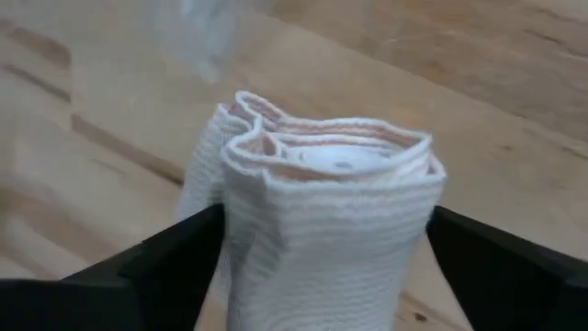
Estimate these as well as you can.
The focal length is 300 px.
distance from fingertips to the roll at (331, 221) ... 1 in
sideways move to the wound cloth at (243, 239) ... left by 1 in
